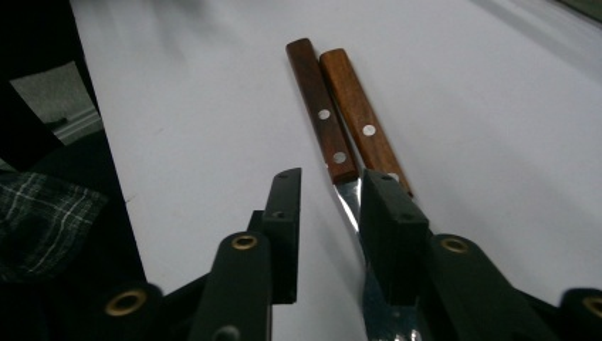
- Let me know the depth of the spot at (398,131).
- Approx. 15.5 cm.
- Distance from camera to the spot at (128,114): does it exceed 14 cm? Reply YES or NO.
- YES.
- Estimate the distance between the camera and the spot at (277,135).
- Approx. 16.7 cm.
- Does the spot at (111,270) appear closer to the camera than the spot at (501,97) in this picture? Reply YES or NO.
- NO.
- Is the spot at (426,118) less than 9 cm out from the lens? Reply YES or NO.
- NO.
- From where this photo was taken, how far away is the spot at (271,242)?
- Approx. 7.3 cm.
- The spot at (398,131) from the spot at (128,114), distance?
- Approx. 16.6 cm.
